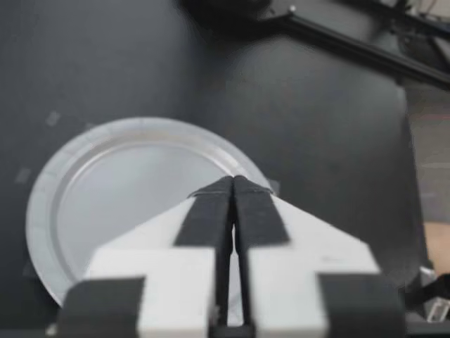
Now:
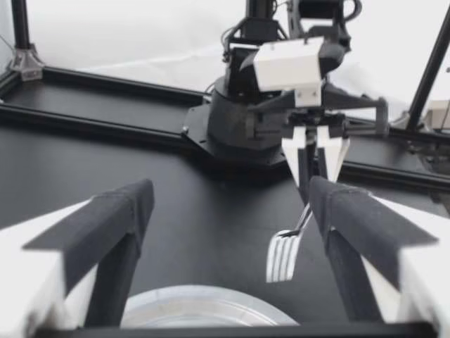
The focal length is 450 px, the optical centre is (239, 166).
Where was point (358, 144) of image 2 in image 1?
[345, 13]
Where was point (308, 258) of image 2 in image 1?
[275, 114]
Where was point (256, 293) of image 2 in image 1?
[225, 136]
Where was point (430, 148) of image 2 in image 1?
[410, 31]
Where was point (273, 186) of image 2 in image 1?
[257, 41]
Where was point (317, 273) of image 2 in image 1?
[280, 128]
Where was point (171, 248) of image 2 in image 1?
[156, 83]
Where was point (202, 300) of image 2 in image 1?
[180, 134]
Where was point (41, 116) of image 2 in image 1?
out of view
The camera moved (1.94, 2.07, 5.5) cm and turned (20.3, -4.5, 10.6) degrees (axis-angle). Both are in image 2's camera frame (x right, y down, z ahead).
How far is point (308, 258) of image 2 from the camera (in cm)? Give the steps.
In image 1: (275, 114)
Lens distortion: small
Corrected for the turn = (275, 114) rotated by (-20.3, 4.5, -10.6) degrees = (317, 266)
Parallax in x = 317 - 308 = 9 px, too small to triangulate
Estimated depth ≈ 53.6 cm
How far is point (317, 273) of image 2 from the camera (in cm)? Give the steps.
In image 1: (280, 128)
Lens distortion: small
Corrected for the turn = (280, 128) rotated by (-20.3, 4.5, -10.6) degrees = (325, 279)
Parallax in x = 325 - 317 = 8 px, too small to triangulate
Estimated depth ≈ 51.7 cm
